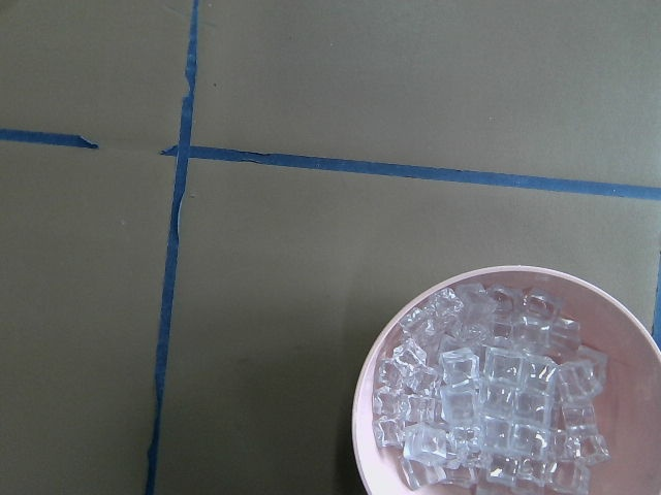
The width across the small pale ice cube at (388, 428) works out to 0.02 metres.
